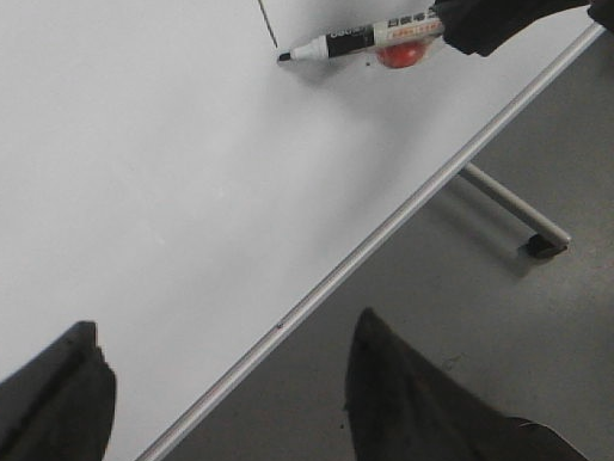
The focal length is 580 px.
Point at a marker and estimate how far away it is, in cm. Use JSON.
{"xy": [424, 24], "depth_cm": 34.2}
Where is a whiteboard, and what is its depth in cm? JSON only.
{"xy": [84, 143], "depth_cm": 31.7}
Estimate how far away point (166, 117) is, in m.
0.34
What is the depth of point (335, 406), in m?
1.12
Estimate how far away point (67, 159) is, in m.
0.32
